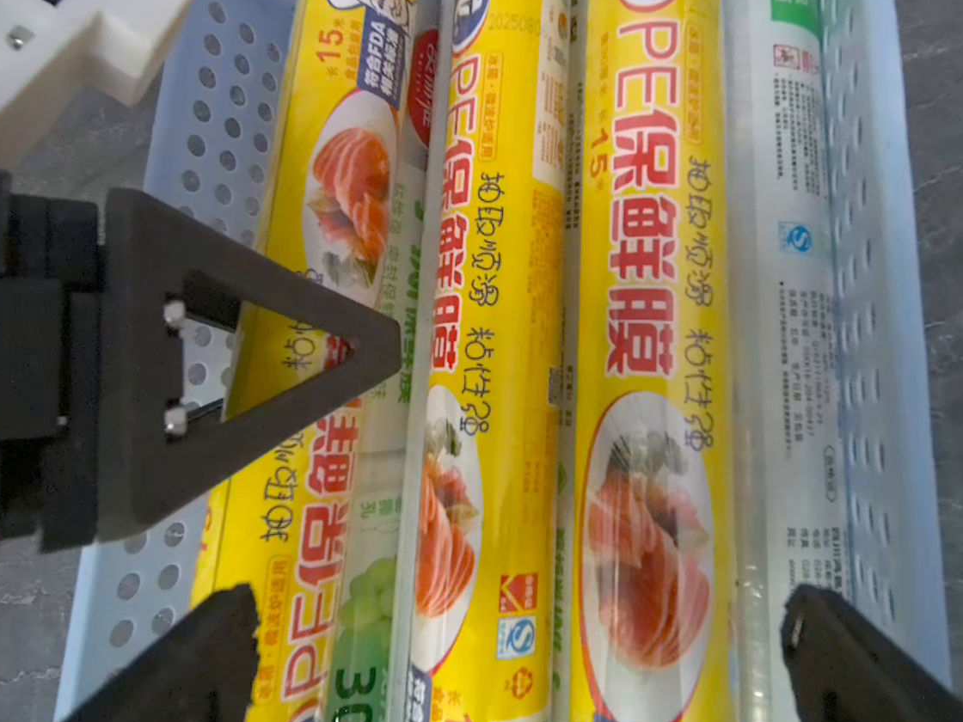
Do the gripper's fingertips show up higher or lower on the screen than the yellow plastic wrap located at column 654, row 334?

lower

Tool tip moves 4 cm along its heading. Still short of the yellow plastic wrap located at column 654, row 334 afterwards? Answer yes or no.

yes

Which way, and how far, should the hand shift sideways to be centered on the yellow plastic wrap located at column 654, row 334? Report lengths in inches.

right: 1.3 in

